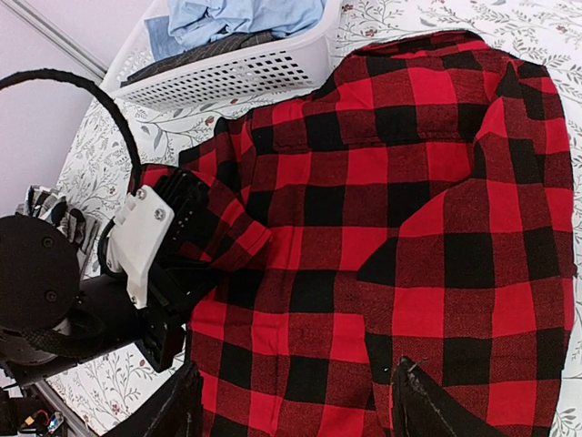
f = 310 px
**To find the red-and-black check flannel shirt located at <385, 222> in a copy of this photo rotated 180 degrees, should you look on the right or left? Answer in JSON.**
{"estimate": "left"}

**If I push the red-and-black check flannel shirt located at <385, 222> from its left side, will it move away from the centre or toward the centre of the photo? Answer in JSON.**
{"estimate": "away from the centre"}

